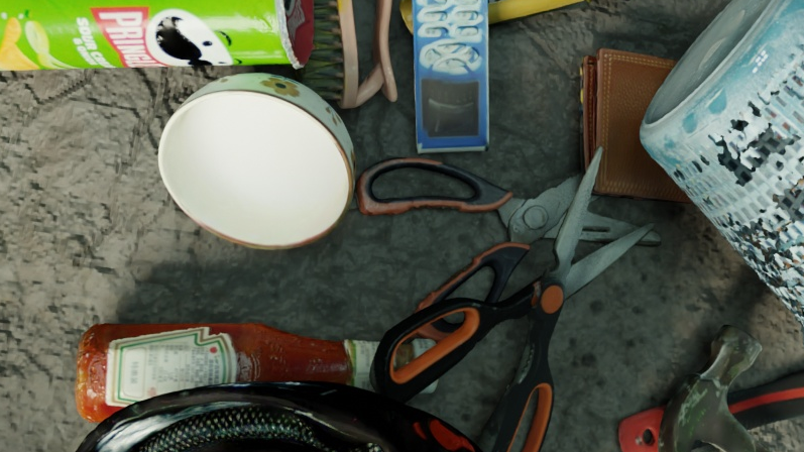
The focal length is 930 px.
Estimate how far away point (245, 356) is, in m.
0.527
